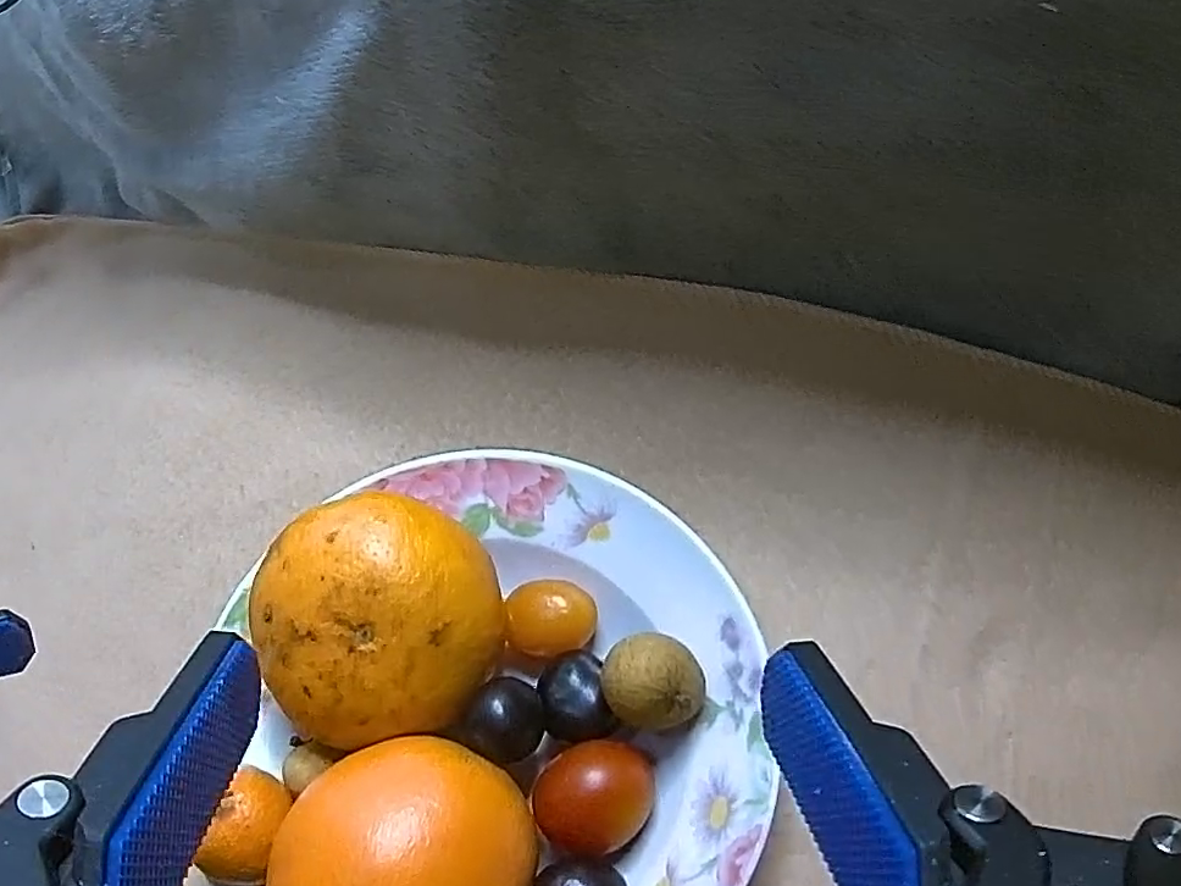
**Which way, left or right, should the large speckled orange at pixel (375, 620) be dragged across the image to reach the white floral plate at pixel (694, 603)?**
Right.

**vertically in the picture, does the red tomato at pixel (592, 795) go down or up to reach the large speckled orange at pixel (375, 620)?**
Up.

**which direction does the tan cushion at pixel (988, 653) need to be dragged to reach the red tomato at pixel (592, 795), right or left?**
Left.

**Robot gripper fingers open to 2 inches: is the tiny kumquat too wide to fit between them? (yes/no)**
No.

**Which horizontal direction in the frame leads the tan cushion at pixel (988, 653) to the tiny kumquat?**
Left.

